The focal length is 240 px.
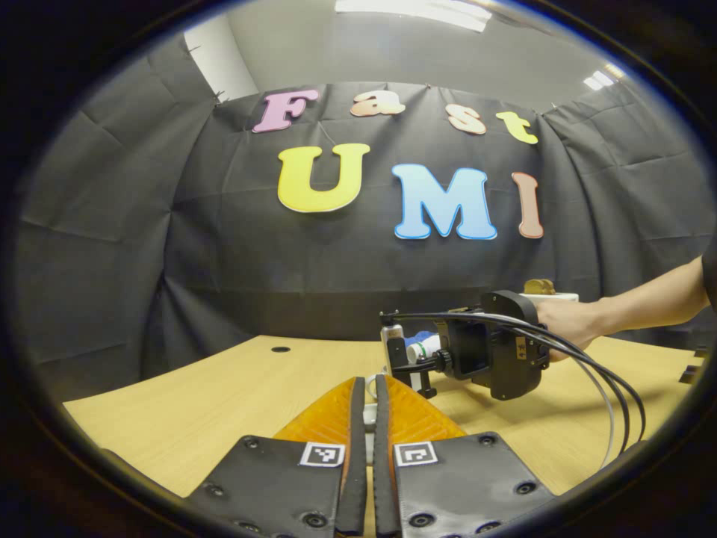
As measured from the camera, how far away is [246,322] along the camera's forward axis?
31.47 inches

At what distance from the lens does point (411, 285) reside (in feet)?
2.506

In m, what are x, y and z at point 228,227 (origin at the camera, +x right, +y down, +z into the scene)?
(-0.461, -0.167, 0.754)

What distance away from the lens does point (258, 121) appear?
2.647 ft

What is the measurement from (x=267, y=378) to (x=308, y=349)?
238 mm

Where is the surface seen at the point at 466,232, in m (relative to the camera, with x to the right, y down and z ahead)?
(0.363, -0.144, 0.754)

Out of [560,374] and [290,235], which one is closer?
[560,374]

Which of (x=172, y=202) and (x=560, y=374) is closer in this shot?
(x=560, y=374)

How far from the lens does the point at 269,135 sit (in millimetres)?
803

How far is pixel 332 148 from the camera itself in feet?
2.624

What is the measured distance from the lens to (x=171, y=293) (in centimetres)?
71.0

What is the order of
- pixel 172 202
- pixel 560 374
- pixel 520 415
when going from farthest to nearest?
pixel 172 202 > pixel 560 374 > pixel 520 415

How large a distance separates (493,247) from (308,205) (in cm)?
65.6

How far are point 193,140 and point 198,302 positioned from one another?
2.700ft

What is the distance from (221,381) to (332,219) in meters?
0.622

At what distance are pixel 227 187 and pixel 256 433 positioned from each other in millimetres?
868

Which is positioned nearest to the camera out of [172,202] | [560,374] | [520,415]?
[520,415]

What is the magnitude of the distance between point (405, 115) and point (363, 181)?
0.426 m

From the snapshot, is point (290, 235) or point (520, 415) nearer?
point (520, 415)

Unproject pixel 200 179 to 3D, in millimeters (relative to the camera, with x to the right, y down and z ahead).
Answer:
(-630, -402, 742)

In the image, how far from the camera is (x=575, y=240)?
2.401 ft

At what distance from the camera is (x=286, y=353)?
0.634 meters

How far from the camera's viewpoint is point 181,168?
2.364ft
